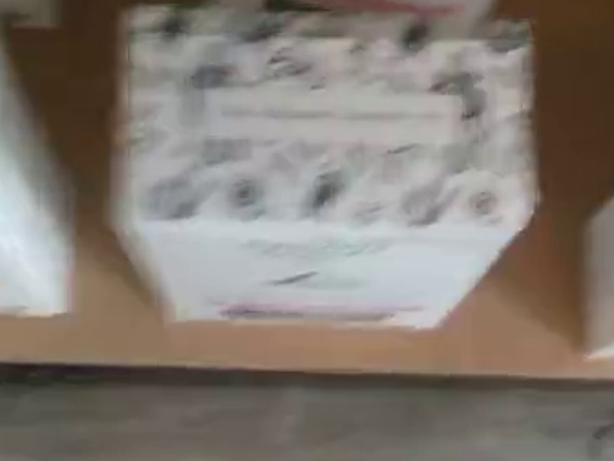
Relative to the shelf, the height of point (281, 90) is 0.183m.
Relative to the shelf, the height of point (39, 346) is 0.000m.
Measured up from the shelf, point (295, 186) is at 0.182m.
